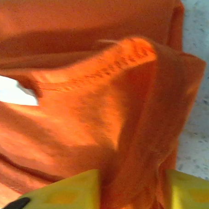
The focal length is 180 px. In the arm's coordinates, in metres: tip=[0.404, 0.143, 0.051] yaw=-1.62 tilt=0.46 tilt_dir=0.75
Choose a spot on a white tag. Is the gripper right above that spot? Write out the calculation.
White tag: at (11, 90)
Where the gripper would land: (132, 178)
Gap right in the image ≈ -0.067 m
Gap up in the image ≈ 0.046 m
Image right, in the arm's axes = (cos(yaw), sin(yaw)) = (cos(-1.62), sin(-1.62)) = (-0.049, -0.999)
Image up, in the arm's axes = (-sin(yaw), cos(yaw)) = (0.999, -0.049)
Move = gap right × image right + gap up × image up = -0.067 × (-0.049, -0.999) + 0.046 × (0.999, -0.049) = (0.049, 0.065) m
Target = tip + move = (0.404, 0.143) + (0.049, 0.065) = (0.453, 0.208) m
Length of the move = √(0.049² + 0.065²) = 0.081 m
Lined up (within 0.02 m)? 0.081 ≥ 0.02, so no
